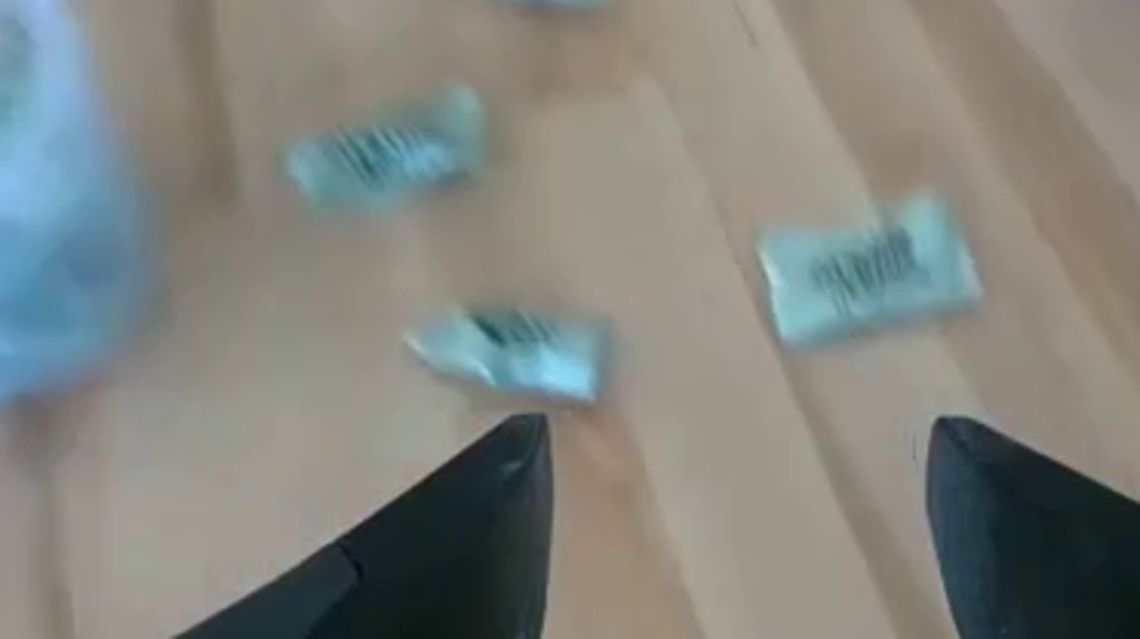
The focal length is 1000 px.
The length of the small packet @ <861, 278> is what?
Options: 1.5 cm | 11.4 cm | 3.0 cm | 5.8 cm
5.8 cm
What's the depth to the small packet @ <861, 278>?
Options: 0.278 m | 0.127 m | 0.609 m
0.278 m
